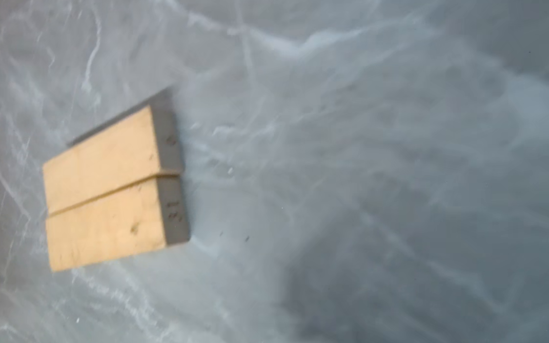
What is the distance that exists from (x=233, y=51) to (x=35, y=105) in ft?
0.441

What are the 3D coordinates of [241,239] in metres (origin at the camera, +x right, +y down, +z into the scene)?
(-0.013, 0.024, 0.121)

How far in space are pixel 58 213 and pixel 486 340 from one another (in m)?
0.169

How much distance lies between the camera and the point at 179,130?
135 mm

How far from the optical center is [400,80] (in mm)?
101

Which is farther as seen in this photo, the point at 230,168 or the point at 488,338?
the point at 230,168

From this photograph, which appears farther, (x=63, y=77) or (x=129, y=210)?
(x=63, y=77)

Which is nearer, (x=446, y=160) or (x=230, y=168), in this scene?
(x=446, y=160)

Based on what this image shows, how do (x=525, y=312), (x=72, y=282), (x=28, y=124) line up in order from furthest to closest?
(x=28, y=124)
(x=72, y=282)
(x=525, y=312)

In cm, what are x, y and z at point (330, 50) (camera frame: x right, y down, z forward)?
(1.8, -3.7, 11.0)

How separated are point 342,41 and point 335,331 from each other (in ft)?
0.285

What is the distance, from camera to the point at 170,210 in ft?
0.408

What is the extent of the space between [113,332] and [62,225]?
0.173ft

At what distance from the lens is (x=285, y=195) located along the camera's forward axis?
115mm

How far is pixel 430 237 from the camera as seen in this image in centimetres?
9.6

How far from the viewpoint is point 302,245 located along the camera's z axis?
0.111 metres

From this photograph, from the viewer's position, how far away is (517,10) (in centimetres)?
9.0

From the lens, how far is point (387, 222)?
0.330 ft

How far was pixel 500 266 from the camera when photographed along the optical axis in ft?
0.293

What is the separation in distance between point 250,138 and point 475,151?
69 mm

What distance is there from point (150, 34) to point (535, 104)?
139mm

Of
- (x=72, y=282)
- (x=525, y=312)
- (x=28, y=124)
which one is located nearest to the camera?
(x=525, y=312)

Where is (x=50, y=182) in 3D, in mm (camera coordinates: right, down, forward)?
(-108, 5, 149)
